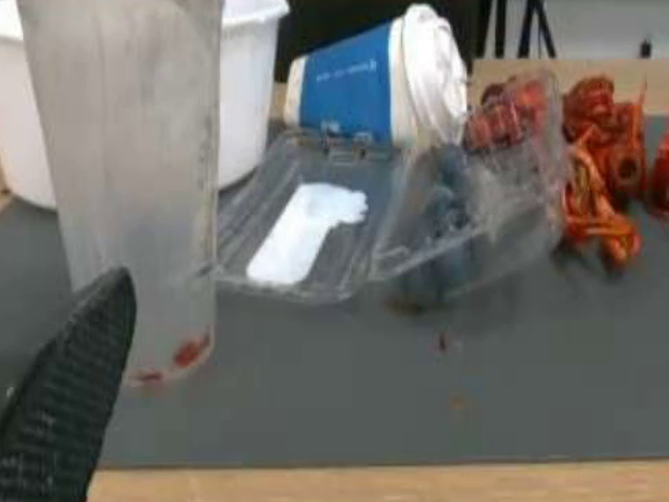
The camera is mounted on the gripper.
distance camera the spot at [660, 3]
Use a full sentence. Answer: The distance between the lens and the spot at [660, 3] is 2769 mm.
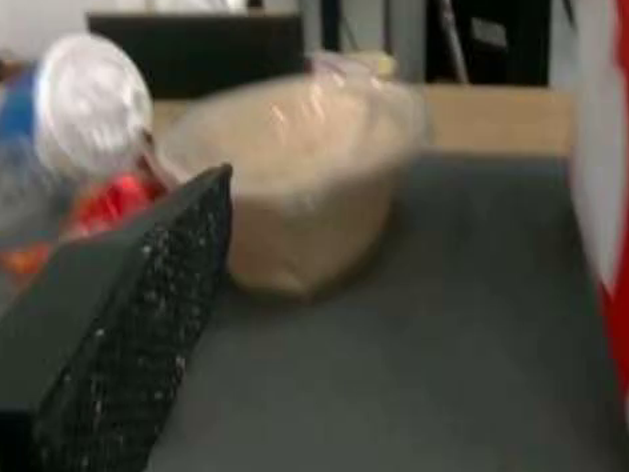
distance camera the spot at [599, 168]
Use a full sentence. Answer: The distance between the lens and the spot at [599, 168] is 284 mm.
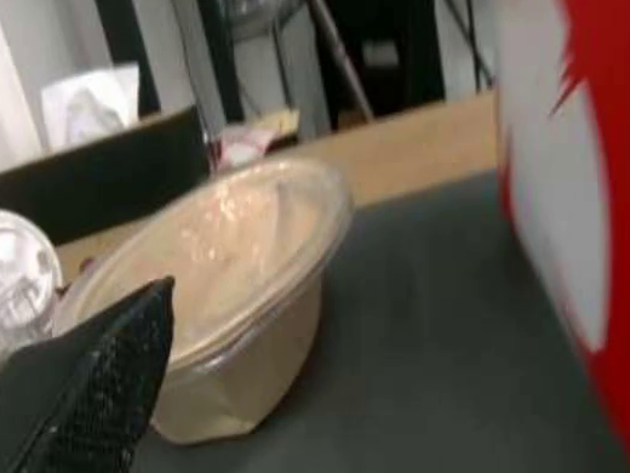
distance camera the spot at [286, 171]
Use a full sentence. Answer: The distance between the lens and the spot at [286, 171] is 402 mm.
